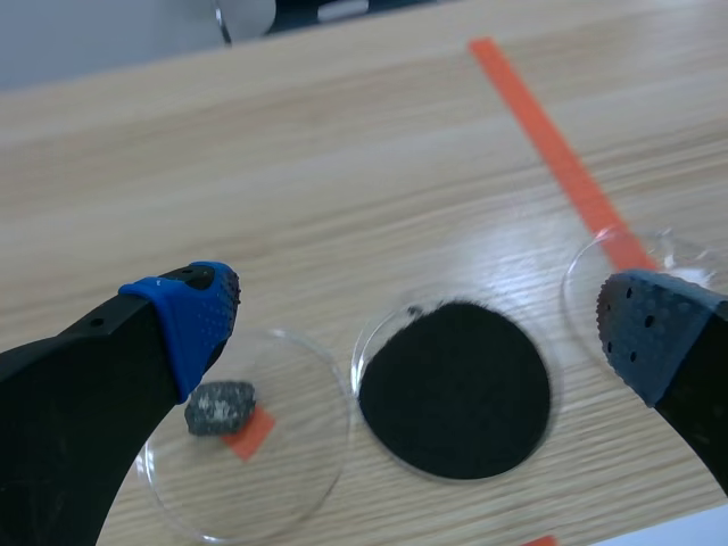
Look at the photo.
Seen from the camera, point (215, 461) lies at a depth of 18.7 cm.
Given point (231, 466) and point (484, 52), the farther one from the lens is point (484, 52).
The distance between the camera and point (64, 50) comes out to 94.7 cm.
From the look of it, point (306, 77) is 32.5 cm from the camera.
Looking at point (463, 388) and point (609, 263), the camera sits closer to point (463, 388).
The estimated distance from point (463, 388) to point (484, 52) is 25.9 cm.
The direct distance between point (609, 263) and point (306, 77) works out to 23.9 cm.
